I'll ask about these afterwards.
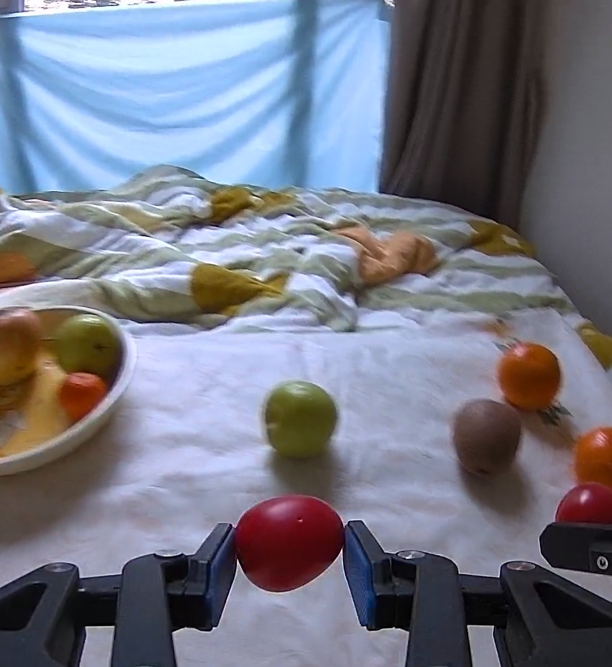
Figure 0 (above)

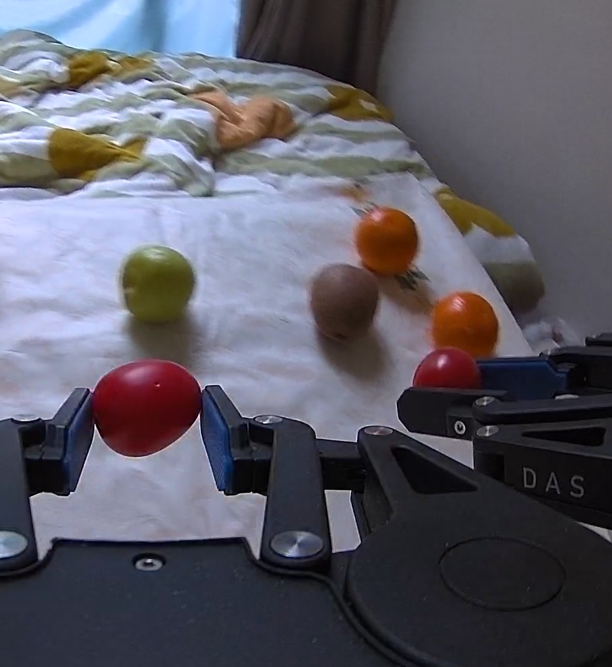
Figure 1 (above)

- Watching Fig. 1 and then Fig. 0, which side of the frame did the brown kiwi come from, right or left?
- left
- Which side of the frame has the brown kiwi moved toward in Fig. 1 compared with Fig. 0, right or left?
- left
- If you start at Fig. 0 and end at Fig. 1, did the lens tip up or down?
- down
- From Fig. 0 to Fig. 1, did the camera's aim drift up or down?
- down
